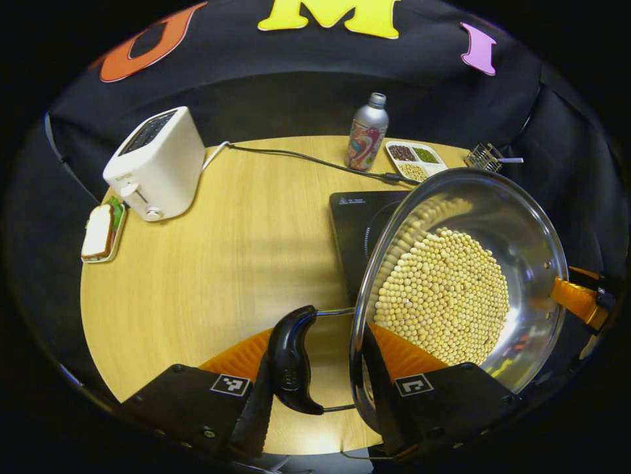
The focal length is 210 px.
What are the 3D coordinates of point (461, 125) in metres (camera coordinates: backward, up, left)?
(-0.400, 0.357, -0.395)

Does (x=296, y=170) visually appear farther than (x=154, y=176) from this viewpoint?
Yes

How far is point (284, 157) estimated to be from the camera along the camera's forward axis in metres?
0.356

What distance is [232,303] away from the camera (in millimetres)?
229

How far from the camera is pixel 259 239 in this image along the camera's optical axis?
0.893 ft

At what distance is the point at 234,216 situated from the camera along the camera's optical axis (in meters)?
0.290

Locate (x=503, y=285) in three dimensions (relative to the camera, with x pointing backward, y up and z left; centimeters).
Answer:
(-15.7, -6.0, -20.6)

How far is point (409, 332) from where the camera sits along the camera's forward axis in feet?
0.479

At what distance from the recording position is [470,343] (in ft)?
0.446

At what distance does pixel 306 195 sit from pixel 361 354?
10.24 inches

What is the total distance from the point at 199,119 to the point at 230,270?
0.363m

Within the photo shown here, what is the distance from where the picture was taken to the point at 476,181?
5.06 inches

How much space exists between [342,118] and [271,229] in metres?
0.321

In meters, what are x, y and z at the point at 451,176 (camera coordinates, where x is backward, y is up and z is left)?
(-0.124, 0.051, -0.098)

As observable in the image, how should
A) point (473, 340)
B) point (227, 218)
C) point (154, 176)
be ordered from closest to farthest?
1. point (473, 340)
2. point (154, 176)
3. point (227, 218)

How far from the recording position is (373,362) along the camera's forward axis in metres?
0.088

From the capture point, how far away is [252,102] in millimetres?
325

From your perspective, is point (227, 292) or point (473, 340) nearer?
point (473, 340)

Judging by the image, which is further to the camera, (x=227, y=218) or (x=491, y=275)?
(x=227, y=218)

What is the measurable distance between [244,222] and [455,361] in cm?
31.7

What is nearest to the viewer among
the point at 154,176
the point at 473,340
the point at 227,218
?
the point at 473,340

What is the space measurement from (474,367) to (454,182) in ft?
0.457

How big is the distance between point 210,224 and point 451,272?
1.022ft
